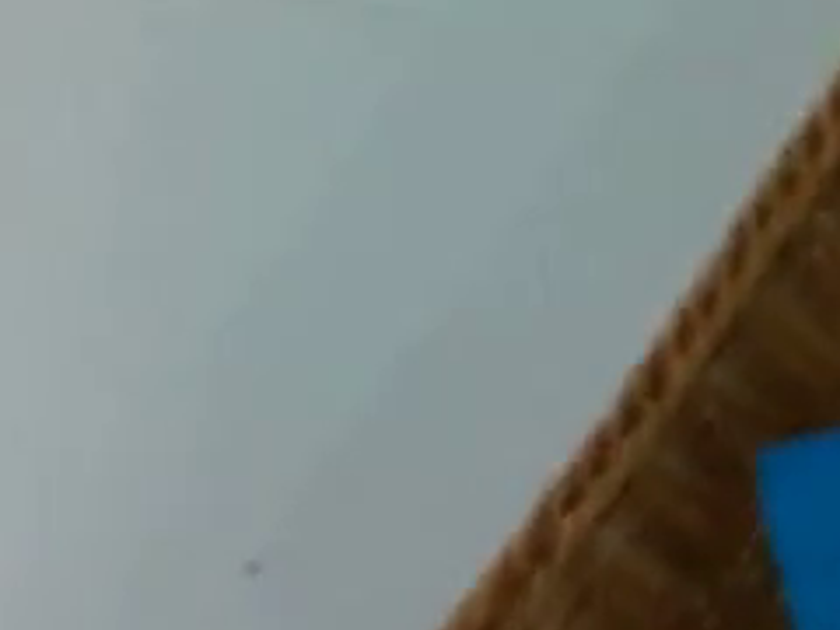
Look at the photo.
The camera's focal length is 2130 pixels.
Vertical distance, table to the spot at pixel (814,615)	3 in
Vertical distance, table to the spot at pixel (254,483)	0 in
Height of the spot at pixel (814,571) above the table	3 in
